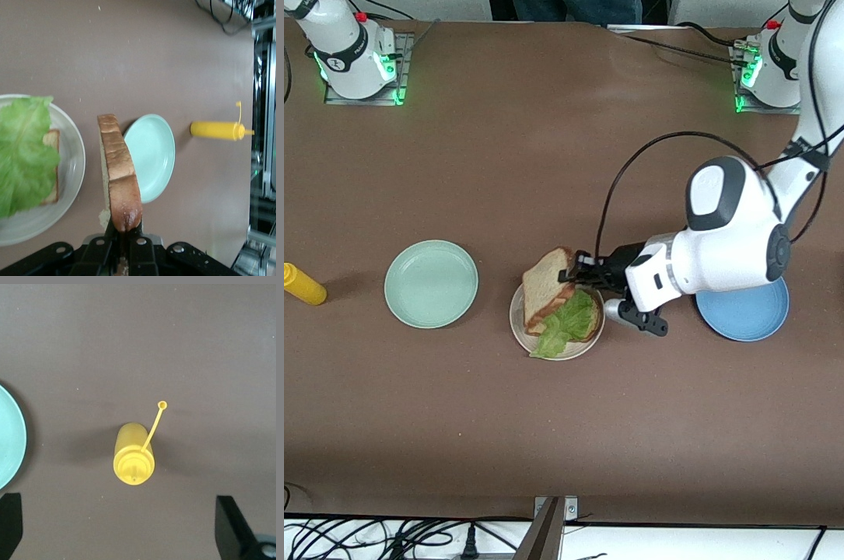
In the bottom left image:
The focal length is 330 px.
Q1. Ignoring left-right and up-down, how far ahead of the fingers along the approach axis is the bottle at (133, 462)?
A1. The bottle at (133, 462) is 7.9 in ahead.

